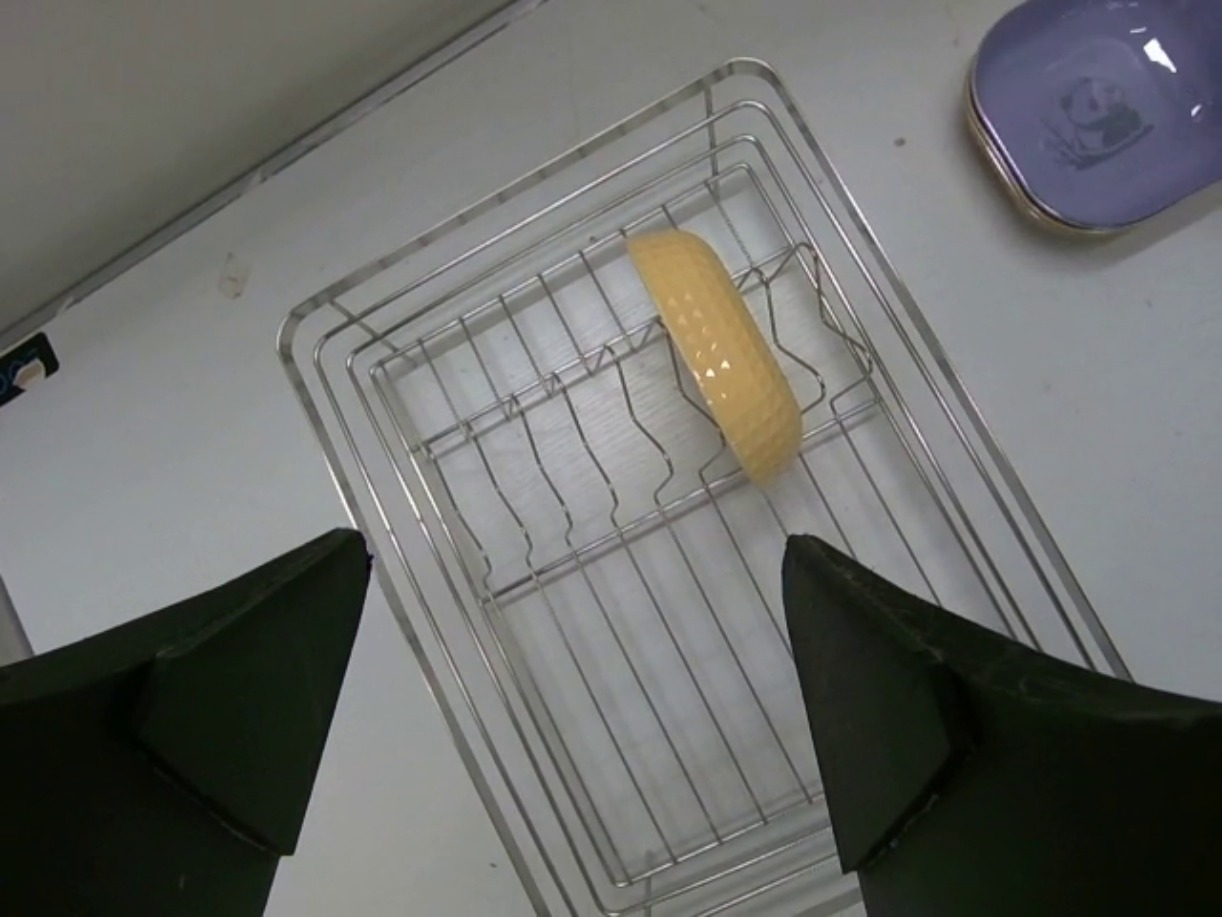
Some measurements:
I'm about to grab the yellow plate near 715,333. How wide is it? (in millimetres) Leave out the unit.
37

How long is the yellow plate near 715,333 physically? (in millimetres) Leave out the unit.
127

Judging from the image, how far is the yellow plate near 715,333 from the small black tag near 31,362? (in millimetres) Leave out the unit.
532

